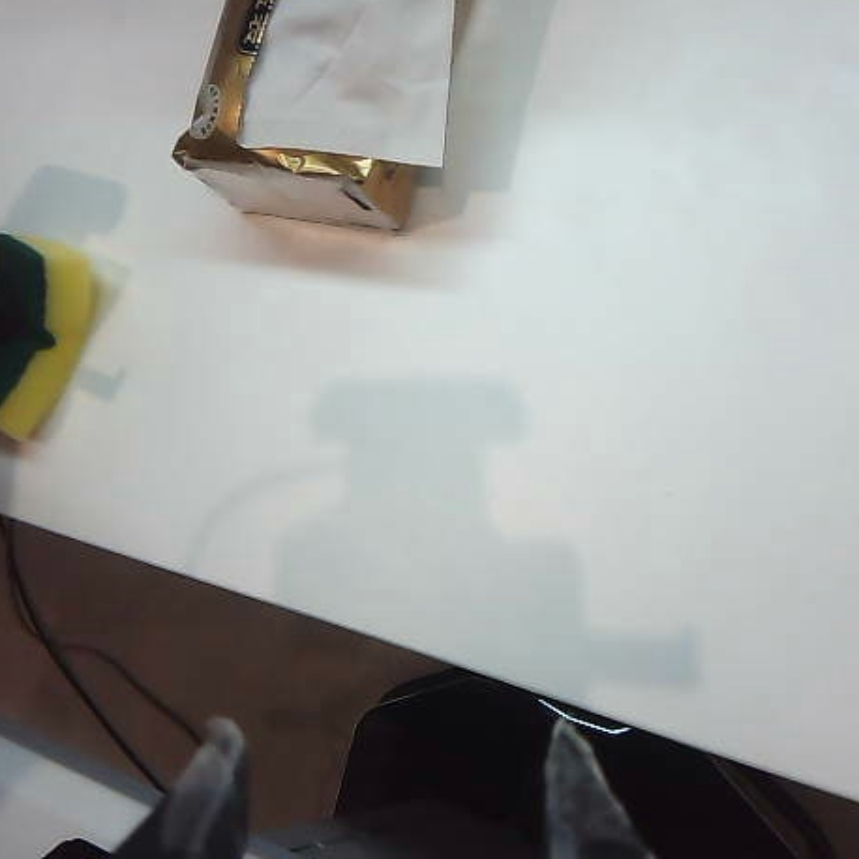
Must the jaws be moved left so they line up with the sponge? (yes/no)
Answer:
yes
Forward distance along the approach axis, fingertips to the sponge? (Unit: cm)
Answer:
33.0
